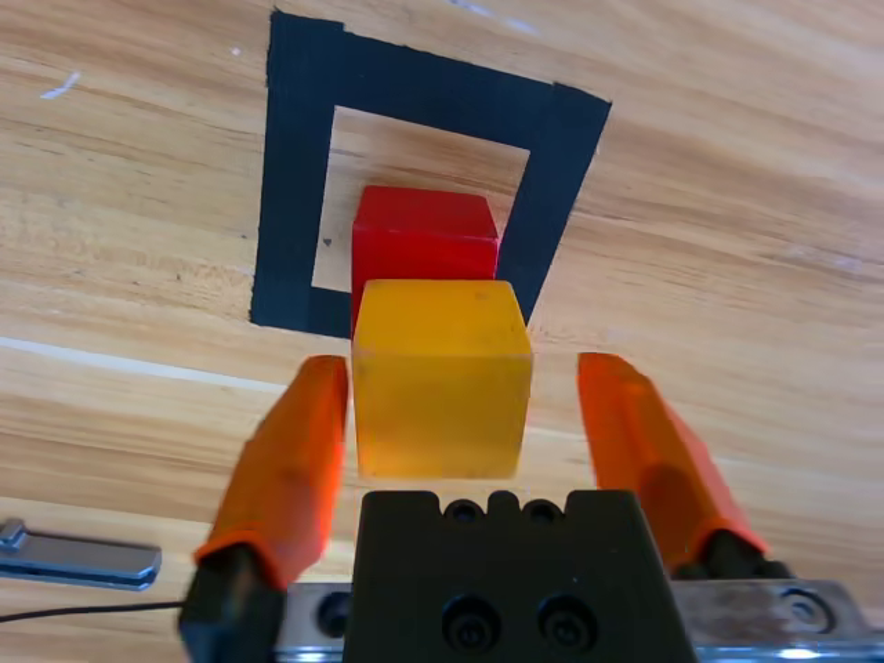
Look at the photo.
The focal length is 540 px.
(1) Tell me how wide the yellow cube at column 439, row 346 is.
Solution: 39 mm
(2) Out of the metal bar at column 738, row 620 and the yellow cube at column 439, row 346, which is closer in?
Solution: the metal bar
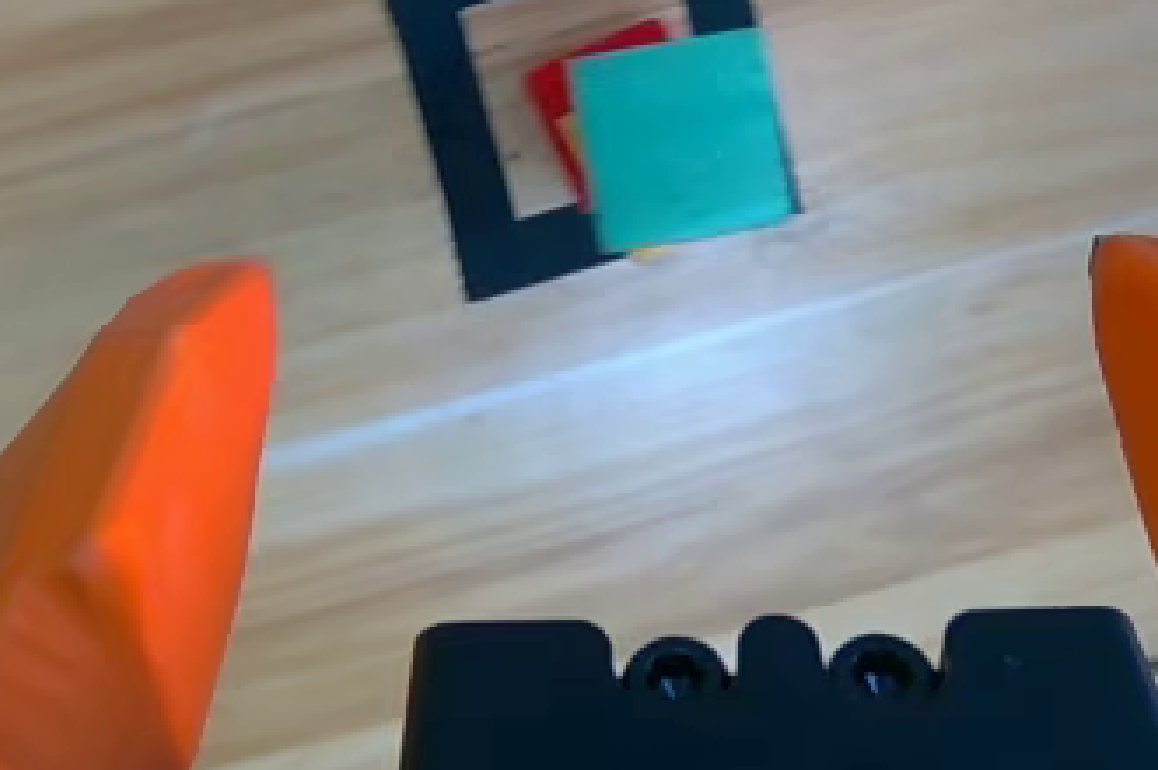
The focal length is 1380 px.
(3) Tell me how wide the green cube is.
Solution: 46 mm
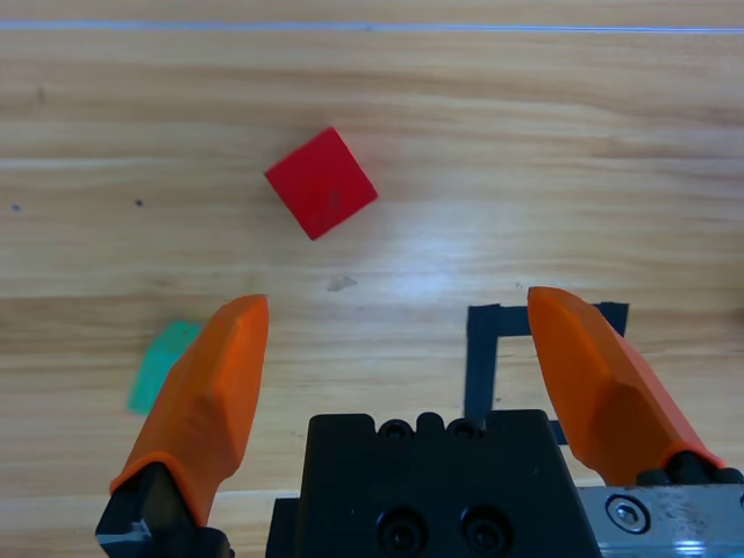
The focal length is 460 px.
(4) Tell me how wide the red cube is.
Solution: 39 mm
